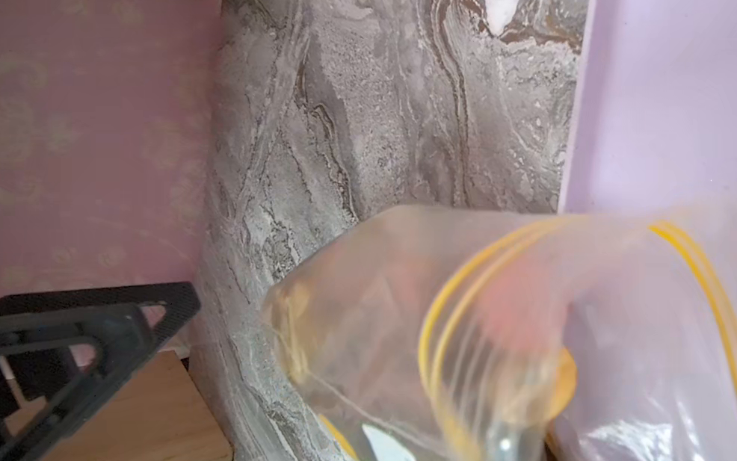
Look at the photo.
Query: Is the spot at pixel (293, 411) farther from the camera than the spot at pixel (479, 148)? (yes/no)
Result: Yes
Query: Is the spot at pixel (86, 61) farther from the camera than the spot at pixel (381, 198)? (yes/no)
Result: Yes
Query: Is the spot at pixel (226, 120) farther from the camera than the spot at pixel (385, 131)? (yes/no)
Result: Yes
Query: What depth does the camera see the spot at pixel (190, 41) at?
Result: Roughly 57.0 cm
